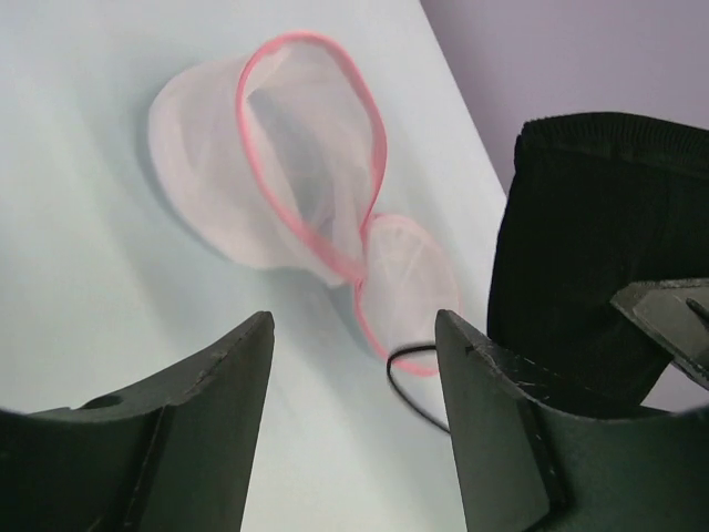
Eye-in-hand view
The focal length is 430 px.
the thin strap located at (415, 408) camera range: 40.6 cm
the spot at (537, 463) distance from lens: 6.8 cm
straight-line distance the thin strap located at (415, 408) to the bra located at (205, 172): 27.5 cm
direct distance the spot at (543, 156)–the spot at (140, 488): 18.0 cm
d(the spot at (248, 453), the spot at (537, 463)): 8.0 cm
